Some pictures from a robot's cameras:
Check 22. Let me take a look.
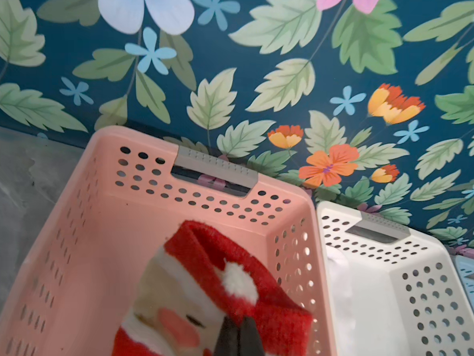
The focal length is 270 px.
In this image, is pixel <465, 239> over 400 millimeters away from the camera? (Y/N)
Y
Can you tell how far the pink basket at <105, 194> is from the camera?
268 millimeters
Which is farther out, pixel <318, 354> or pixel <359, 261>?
pixel <359, 261>
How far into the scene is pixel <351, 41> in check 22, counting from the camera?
218 millimeters
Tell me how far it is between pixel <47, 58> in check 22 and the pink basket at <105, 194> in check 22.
119 millimeters
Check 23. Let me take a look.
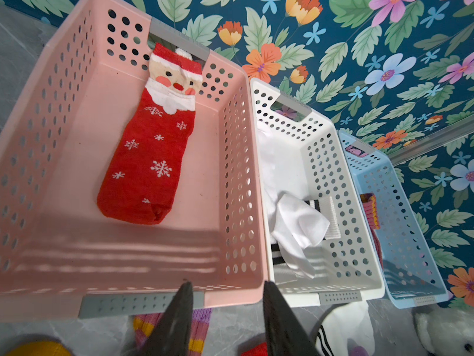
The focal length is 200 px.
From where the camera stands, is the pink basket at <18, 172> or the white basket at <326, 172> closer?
the pink basket
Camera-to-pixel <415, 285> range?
415 millimeters
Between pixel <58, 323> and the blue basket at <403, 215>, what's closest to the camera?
pixel <58, 323>
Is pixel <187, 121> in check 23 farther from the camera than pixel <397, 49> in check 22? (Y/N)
Y
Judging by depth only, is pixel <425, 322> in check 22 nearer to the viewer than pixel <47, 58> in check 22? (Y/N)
N
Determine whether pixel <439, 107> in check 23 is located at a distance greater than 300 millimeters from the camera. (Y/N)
Y
